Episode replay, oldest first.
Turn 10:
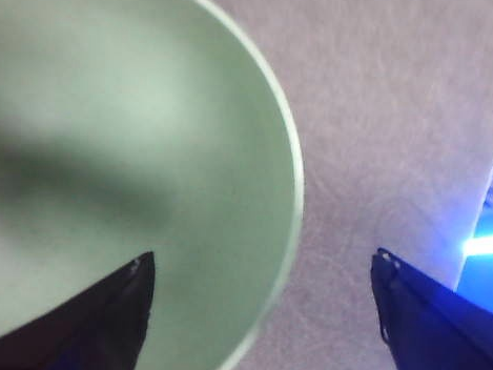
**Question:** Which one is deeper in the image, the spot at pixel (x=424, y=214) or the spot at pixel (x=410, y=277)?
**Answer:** The spot at pixel (x=424, y=214) is further.

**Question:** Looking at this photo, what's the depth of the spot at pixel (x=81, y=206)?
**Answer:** Close to 208 millimetres.

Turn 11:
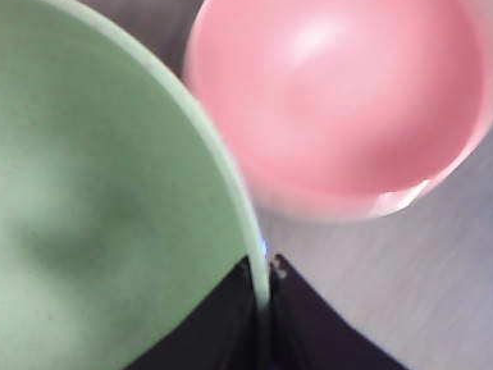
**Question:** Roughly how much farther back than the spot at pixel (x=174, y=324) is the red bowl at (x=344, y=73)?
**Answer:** Close to 176 millimetres.

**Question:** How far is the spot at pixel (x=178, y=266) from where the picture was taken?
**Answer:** Depth: 169 millimetres.

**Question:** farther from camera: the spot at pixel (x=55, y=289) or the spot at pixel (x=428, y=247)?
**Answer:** the spot at pixel (x=428, y=247)

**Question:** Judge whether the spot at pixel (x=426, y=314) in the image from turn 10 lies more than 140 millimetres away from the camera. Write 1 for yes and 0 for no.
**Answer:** 0

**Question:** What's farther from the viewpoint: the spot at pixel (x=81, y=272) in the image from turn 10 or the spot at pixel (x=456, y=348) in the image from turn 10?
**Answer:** The farther one is the spot at pixel (x=81, y=272) in the image from turn 10.

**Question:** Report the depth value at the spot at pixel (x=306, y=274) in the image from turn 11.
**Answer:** 360 millimetres or so.

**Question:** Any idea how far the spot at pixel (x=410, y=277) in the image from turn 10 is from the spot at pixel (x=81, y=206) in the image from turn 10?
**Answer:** 155 millimetres

